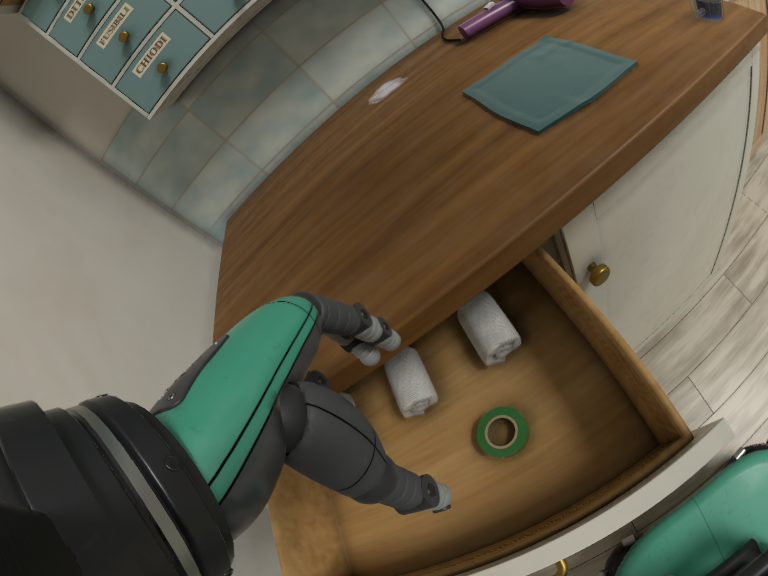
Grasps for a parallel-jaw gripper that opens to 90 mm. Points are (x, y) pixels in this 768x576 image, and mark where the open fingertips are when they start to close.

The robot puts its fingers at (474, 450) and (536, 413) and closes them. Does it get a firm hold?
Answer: Yes

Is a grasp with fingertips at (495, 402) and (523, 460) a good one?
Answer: Yes

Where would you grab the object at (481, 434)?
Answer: [[492, 464], [516, 400]]

